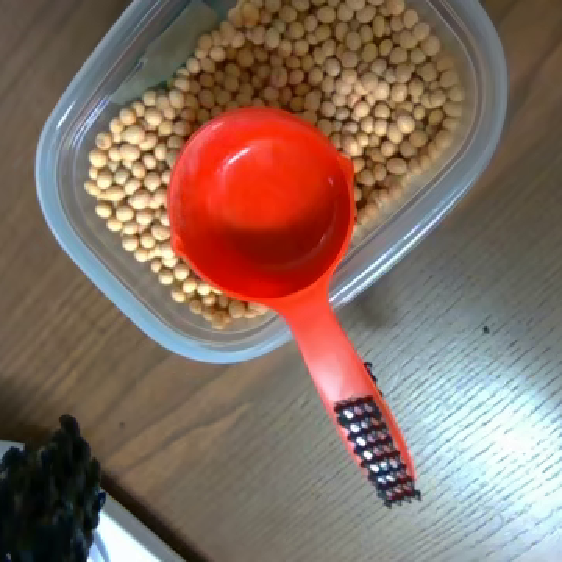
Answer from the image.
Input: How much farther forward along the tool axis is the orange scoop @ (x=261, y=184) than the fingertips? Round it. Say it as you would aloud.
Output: eleven centimetres
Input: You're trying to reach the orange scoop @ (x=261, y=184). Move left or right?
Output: left
